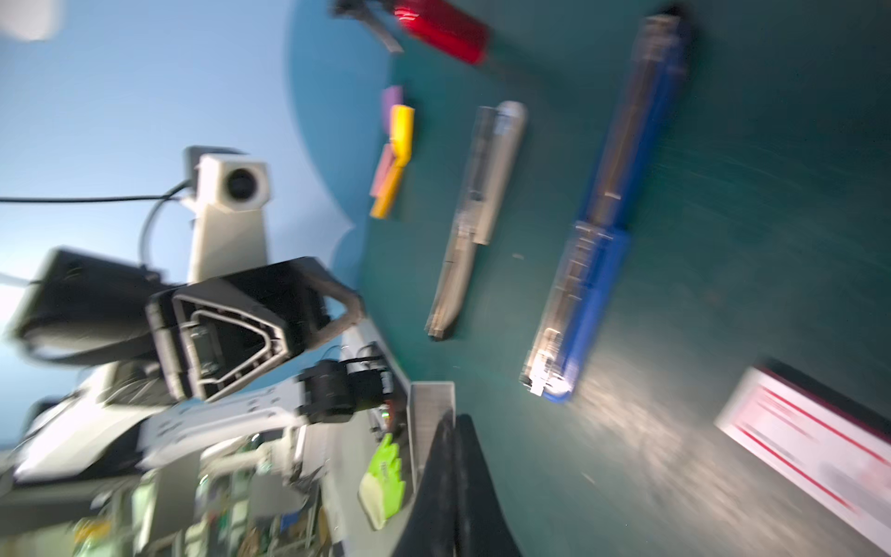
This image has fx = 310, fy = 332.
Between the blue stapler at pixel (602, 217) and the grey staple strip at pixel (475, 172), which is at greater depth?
The grey staple strip is the more distant one.
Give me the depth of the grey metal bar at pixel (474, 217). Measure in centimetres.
Its depth is about 36.6 cm.
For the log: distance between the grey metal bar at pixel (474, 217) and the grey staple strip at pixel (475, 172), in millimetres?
Around 48 mm, point to point.
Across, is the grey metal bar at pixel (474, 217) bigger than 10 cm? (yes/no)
No.
